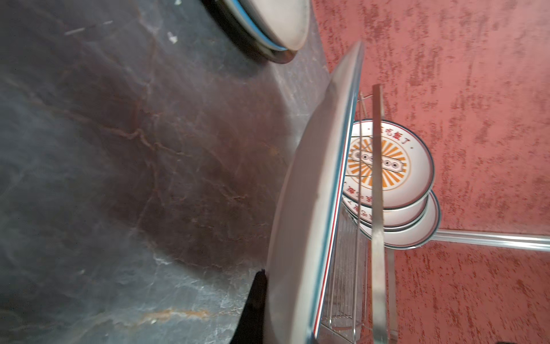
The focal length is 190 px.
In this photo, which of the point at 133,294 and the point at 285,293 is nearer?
the point at 285,293

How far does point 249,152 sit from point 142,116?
0.344ft

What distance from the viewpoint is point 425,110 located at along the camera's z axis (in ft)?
1.63

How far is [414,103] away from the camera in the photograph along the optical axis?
1.621 feet

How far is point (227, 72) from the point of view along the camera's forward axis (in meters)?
0.18

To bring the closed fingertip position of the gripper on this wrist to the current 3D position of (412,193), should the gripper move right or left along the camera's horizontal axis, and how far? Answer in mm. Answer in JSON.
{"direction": "right", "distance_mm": 228}

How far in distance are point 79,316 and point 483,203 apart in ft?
3.09

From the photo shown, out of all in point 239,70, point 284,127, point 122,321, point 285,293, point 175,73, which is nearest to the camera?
point 285,293

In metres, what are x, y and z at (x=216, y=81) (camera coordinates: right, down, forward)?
(-0.050, -0.075, 0.174)

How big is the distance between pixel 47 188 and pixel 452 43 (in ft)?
2.02

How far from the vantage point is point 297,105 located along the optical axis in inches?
12.57

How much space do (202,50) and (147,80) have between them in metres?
0.06

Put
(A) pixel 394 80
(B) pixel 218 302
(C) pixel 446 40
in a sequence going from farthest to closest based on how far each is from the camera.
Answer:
(A) pixel 394 80, (C) pixel 446 40, (B) pixel 218 302

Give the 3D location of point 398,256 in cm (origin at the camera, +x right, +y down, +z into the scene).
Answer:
(52.3, 33.4, 80.5)

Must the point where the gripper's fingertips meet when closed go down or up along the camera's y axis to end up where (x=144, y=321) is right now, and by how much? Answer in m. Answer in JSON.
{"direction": "down", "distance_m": 0.033}

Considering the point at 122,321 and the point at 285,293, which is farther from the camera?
the point at 122,321

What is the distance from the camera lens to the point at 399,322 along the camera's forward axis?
672 millimetres

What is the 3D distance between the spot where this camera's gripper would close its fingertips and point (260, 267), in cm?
12.7

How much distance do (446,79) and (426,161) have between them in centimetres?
24.3

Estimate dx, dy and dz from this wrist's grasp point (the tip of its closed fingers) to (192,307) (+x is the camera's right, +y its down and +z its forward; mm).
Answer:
(-58, 43, 48)

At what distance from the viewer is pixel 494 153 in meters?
0.51

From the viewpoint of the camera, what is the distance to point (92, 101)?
0.10m

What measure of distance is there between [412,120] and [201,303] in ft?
2.02

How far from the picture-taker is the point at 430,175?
31.9cm

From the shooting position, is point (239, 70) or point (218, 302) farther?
point (239, 70)

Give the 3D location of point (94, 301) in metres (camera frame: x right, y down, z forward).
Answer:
(-0.090, 0.062, 0.098)

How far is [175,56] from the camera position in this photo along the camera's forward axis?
0.464 ft
